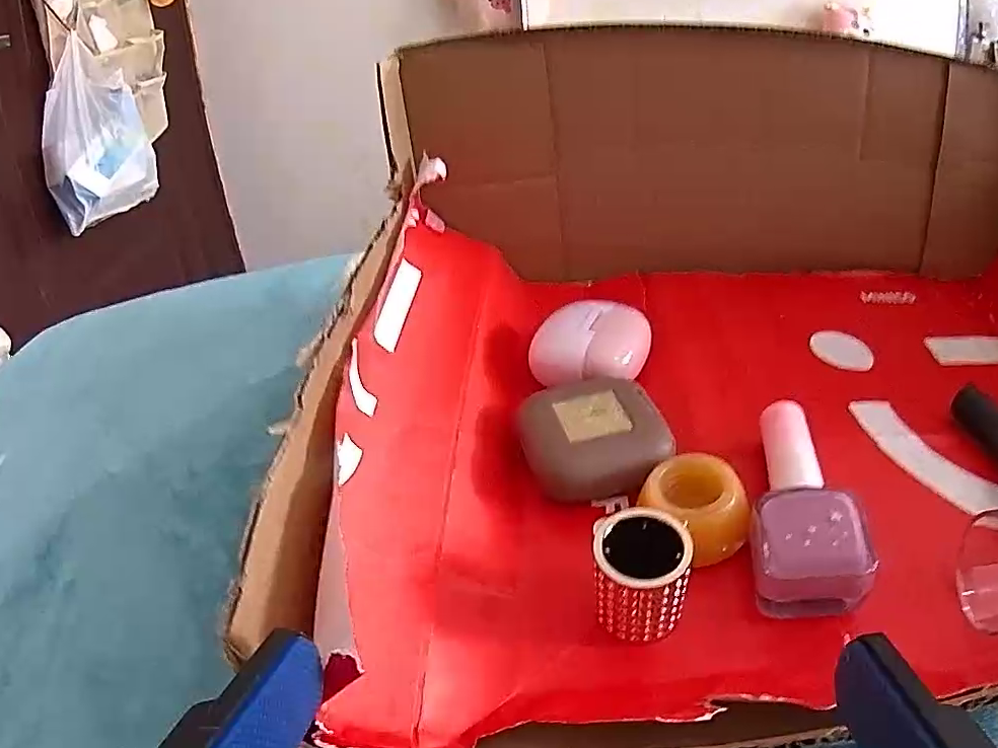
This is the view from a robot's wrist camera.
Input: If the robot turned its wrist camera as little as possible so that the cardboard tray seen at x=731, y=148 just slipped out of view, would it turn right or left?
Output: Left
Input: Rotating the picture 90 degrees counterclockwise, which would sit farther right, the brown compact or the studded red cylinder seen at x=640, y=584?
Output: The studded red cylinder
